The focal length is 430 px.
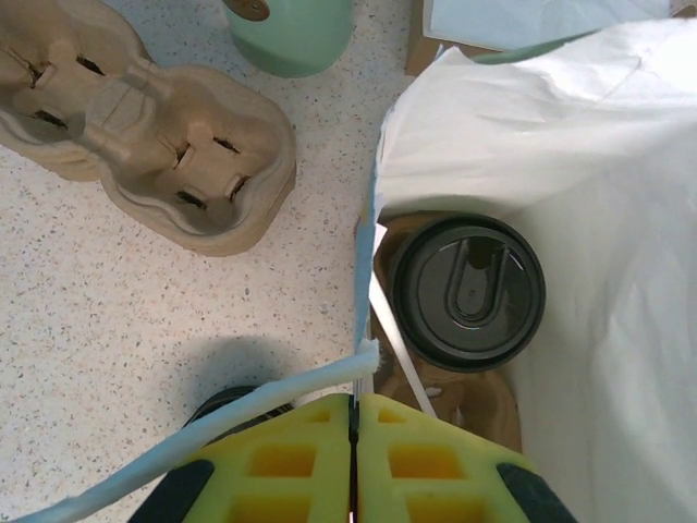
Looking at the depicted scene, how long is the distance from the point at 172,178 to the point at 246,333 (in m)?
0.132

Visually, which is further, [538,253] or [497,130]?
[538,253]

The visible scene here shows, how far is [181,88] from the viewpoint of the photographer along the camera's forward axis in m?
0.268

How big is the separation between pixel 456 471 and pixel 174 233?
0.229 metres

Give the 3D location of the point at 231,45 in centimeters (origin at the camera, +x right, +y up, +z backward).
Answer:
(-9.9, 18.3, -35.7)

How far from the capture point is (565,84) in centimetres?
12.3

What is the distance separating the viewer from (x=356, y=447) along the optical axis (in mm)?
67

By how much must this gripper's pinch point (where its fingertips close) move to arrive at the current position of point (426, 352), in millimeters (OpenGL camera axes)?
(41, -15, -135)

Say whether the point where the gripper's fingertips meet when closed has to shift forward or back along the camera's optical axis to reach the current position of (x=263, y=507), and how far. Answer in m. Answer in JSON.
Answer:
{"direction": "back", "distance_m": 0.036}

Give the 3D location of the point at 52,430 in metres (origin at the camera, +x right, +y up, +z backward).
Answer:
(-0.230, -0.132, -0.327)

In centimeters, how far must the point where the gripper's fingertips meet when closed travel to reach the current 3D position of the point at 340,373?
1.6

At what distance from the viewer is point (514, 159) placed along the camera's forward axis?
192 millimetres

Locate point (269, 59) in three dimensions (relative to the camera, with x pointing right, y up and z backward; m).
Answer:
(-0.062, 0.159, -0.334)

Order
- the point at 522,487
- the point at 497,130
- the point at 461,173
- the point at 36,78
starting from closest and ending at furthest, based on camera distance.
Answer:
the point at 522,487, the point at 497,130, the point at 461,173, the point at 36,78

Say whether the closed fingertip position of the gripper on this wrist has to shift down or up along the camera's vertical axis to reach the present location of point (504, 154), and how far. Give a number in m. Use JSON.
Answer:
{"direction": "up", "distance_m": 0.081}

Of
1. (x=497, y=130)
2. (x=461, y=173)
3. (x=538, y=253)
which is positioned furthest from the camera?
(x=538, y=253)

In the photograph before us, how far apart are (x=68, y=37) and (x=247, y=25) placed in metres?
0.120

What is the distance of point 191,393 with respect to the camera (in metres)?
0.335

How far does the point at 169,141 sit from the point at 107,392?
8.00 inches

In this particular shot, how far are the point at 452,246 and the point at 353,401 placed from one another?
0.152 metres

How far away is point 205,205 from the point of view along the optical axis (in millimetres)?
293

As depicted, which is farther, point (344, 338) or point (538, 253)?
point (344, 338)

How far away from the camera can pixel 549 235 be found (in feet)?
0.788

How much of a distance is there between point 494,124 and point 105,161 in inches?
8.74

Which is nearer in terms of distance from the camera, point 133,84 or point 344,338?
point 133,84

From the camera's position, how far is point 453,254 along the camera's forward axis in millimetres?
222

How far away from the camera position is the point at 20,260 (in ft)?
1.096
